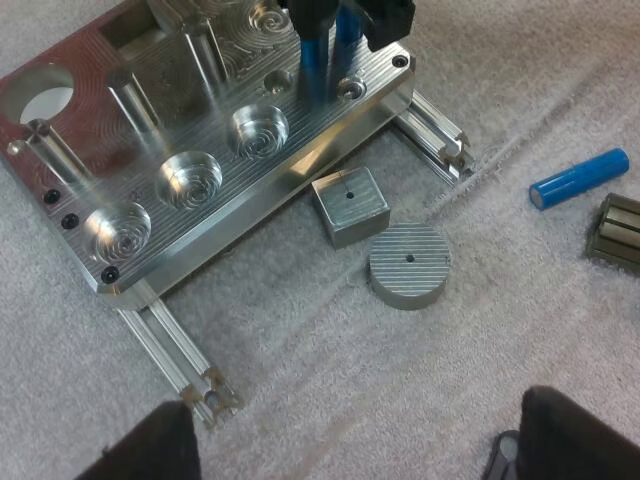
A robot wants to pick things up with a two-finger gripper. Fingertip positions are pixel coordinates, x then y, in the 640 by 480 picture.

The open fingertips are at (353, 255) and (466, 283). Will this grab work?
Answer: Yes

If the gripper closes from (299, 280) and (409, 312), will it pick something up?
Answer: No

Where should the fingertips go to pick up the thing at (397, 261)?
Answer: [[353, 265], [463, 278]]

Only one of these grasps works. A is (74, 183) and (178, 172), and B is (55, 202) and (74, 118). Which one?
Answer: B

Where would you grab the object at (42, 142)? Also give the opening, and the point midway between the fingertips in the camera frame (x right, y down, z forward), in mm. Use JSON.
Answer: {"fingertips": [[31, 162], [93, 157]], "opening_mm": 38, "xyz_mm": [-162, -55, 369]}

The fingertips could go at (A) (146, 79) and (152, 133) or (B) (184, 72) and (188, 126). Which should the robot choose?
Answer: A

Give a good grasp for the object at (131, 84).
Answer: [[108, 124], [166, 94]]

